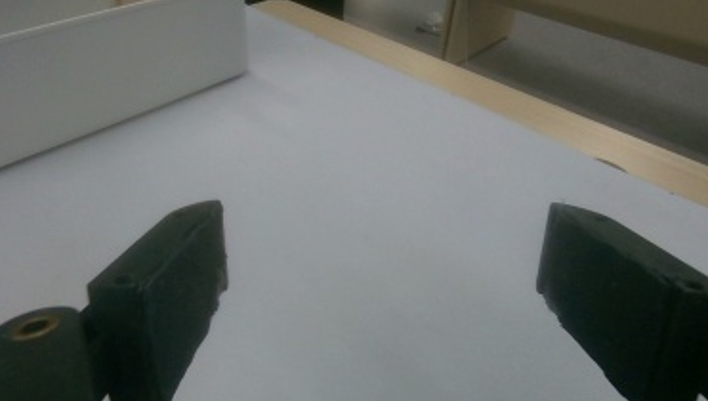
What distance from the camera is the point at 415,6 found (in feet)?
8.100

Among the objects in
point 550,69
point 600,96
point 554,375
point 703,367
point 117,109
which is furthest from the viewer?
point 550,69

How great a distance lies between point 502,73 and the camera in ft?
6.205

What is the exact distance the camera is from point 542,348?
0.732 ft

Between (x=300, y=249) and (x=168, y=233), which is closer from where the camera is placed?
(x=168, y=233)

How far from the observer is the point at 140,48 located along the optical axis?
0.332 metres

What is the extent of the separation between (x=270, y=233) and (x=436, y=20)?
2350 mm

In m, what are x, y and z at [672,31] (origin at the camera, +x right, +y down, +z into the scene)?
(0.983, -0.522, 1.290)

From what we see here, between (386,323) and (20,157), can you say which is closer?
(386,323)

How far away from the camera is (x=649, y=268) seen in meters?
0.069

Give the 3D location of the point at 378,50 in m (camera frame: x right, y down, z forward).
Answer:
(0.032, -0.193, 0.532)

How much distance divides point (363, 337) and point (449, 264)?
0.245 feet

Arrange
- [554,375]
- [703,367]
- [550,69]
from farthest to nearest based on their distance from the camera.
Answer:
[550,69]
[554,375]
[703,367]

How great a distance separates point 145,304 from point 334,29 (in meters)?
0.572

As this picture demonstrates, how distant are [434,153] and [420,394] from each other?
0.198m

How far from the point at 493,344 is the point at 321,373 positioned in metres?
0.093

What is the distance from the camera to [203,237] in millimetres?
83

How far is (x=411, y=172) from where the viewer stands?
1.072ft

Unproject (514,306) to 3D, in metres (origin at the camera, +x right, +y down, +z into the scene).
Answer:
(0.092, 0.061, 0.242)

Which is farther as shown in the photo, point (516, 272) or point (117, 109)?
point (117, 109)

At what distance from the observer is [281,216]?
28.8 centimetres

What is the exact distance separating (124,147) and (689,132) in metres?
1.940

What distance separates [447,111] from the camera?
0.394 m
